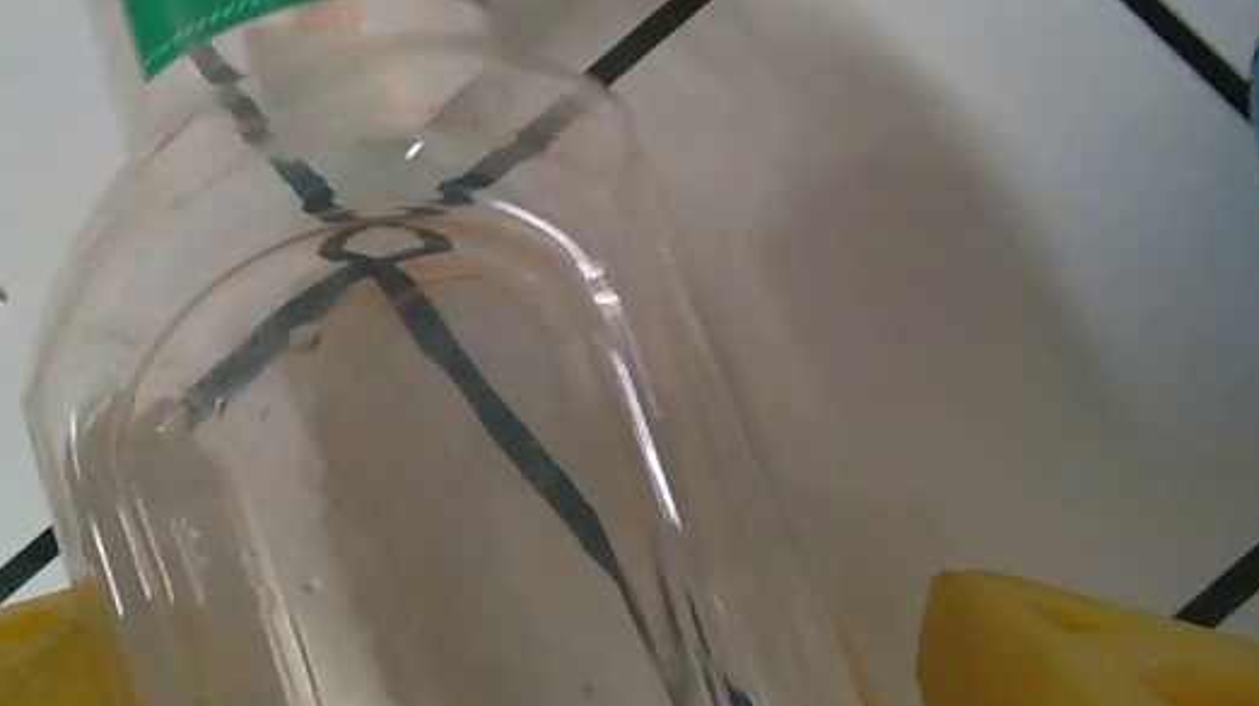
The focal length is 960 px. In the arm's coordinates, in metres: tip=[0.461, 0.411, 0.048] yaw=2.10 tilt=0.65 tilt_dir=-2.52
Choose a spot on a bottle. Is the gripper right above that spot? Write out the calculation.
Bottle: pixel (416, 507)
Going straight down, the gripper lands at: (555, 588)
Gap right in the picture ≈ -0.017 m
Gap up in the picture ≈ 0.010 m
Picture right, in the arm's axes = (cos(yaw), sin(yaw)) = (cos(2.10), sin(2.10)) = (-0.505, 0.863)
Picture up, in the arm's axes = (-sin(yaw), cos(yaw)) = (-0.863, -0.505)
Move = gap right × picture right + gap up × picture up = -0.017 × (-0.505, 0.863) + 0.010 × (-0.863, -0.505) = (0.000, -0.020) m
Goal = tip + move = (0.461, 0.411) + (0.000, -0.020) = (0.461, 0.391) m
Distance to move = √(0.000² + (-0.020)²) = 0.02000 m
Lined up (within 0.02 m)? 0.02000 ≥ 0.02, so no
